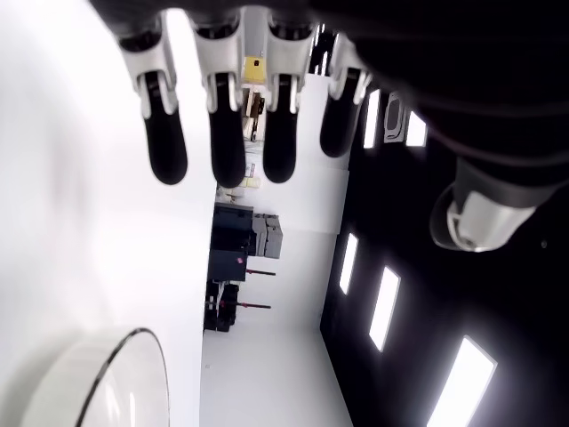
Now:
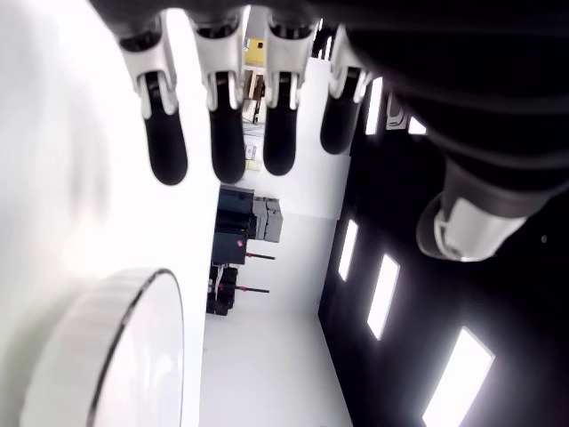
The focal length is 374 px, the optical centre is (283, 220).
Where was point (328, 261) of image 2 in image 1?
[329, 276]
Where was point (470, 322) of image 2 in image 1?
[472, 331]
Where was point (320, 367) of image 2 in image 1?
[323, 381]
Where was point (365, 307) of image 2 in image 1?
[367, 319]
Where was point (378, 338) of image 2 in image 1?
[380, 350]
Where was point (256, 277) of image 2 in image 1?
[257, 293]
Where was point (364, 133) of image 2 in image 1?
[362, 147]
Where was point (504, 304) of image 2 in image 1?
[505, 312]
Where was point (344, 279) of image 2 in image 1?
[345, 293]
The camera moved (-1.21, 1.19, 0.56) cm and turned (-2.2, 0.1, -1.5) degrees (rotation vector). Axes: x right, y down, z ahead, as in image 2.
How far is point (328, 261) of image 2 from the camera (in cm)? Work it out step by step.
Match in image 1: (329, 276)
Lens distortion: small
With the camera's turn undone = (329, 276) rotated by (2.2, -0.1, 1.5) degrees = (327, 263)
Shift in y = 263 - 261 = 2 px, too small to triangulate
Estimated depth ~ 501.8 cm
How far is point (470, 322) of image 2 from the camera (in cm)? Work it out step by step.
Match in image 1: (472, 331)
Lens distortion: too large to triangulate
Estimated depth ~ 261.1 cm
